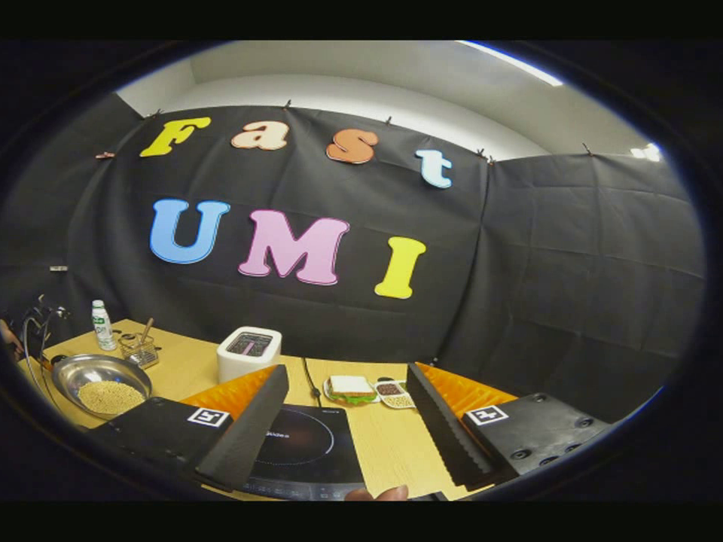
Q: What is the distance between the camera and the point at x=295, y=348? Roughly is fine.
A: 0.76 metres.
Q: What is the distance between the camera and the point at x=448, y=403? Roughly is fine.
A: 0.08 metres.
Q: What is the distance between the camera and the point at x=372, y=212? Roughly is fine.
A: 0.79 metres.
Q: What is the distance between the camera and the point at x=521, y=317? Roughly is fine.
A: 0.66 metres.
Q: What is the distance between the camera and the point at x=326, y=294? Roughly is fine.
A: 0.77 metres.
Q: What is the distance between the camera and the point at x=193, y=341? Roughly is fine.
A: 0.58 metres.
